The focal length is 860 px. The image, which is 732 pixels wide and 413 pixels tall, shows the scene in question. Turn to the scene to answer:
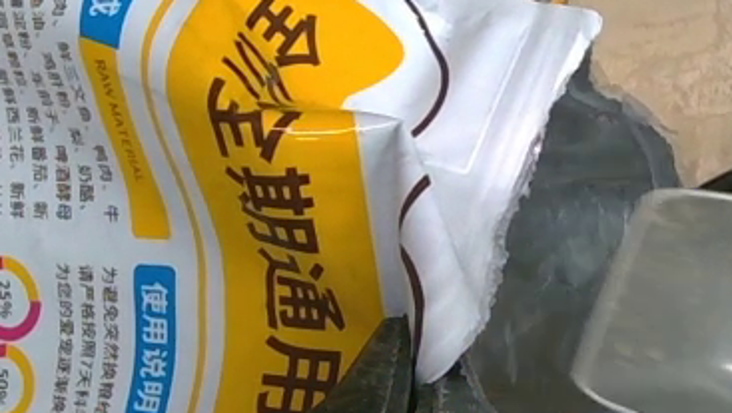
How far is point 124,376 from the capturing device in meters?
0.174

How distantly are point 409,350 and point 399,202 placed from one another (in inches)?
1.08

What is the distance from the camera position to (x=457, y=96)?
0.535 feet

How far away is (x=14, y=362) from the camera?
18.2 cm

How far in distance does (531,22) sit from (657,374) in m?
0.122

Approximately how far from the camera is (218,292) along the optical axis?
169mm

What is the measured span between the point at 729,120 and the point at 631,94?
0.108 meters

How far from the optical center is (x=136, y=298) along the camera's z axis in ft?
0.569

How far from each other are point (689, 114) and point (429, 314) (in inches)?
20.27

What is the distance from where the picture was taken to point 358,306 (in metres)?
0.154

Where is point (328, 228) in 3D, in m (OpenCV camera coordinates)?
(-0.006, 0.004, 0.152)

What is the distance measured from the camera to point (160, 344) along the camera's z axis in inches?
6.75

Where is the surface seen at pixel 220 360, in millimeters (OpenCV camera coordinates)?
(-27, 29, 167)

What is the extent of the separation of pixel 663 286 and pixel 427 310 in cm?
15.1

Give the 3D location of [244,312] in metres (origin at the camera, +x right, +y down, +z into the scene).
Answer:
(-0.023, 0.020, 0.167)

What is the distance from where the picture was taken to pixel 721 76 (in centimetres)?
60.2

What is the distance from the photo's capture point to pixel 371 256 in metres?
0.149

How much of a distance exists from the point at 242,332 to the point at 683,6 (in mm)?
503
